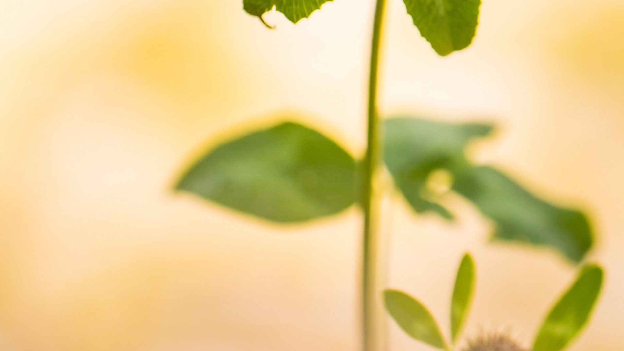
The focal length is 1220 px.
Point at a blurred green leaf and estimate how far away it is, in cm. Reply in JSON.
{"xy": [275, 175], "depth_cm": 17.7}
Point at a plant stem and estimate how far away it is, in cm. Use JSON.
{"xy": [371, 294], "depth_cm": 16.8}
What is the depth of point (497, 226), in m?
0.18
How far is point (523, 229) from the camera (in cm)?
18.3
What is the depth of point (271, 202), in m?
0.17
